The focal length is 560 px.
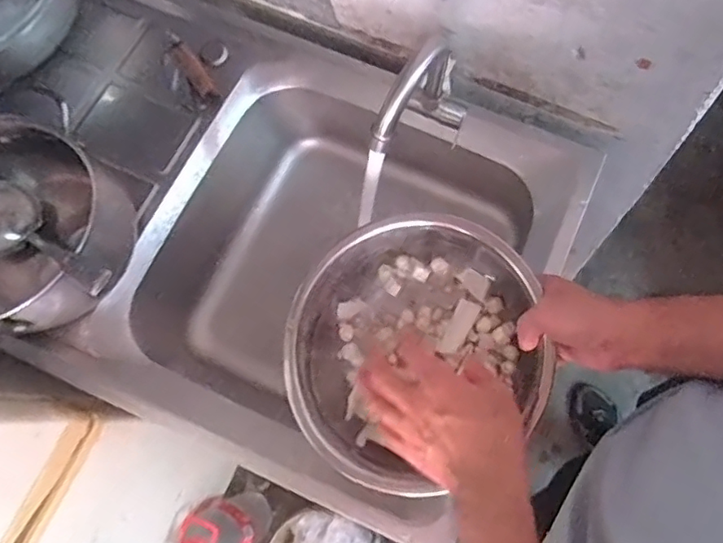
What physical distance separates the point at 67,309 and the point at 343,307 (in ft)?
1.123

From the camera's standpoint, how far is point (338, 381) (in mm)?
553

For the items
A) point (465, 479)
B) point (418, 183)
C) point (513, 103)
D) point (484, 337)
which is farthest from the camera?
point (418, 183)

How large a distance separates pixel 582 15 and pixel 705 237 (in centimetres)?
136.6

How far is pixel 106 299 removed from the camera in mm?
752

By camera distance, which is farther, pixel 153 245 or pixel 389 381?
pixel 153 245

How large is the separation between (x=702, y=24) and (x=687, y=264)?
51.84 inches

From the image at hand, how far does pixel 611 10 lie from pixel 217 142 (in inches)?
20.51

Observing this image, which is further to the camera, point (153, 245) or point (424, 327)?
point (153, 245)

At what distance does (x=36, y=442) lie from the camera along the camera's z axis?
0.705 meters

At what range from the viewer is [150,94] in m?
0.827

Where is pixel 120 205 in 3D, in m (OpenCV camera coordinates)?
(-0.273, -0.081, 0.726)

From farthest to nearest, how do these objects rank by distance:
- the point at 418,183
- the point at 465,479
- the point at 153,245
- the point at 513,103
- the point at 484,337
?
the point at 418,183 → the point at 153,245 → the point at 513,103 → the point at 484,337 → the point at 465,479

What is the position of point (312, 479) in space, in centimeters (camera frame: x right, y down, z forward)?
(-4.5, 22.2, 64.0)

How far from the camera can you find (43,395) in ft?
2.477

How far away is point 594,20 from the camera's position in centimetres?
50.0

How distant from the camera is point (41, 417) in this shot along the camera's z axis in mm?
712

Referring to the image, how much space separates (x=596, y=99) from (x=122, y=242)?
1.907ft

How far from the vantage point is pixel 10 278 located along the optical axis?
810 millimetres

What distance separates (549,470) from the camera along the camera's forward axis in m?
1.301

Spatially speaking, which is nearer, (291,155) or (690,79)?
(690,79)

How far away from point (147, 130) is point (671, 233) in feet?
4.755

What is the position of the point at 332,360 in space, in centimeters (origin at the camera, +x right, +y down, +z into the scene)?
(-2.2, 8.5, 56.1)
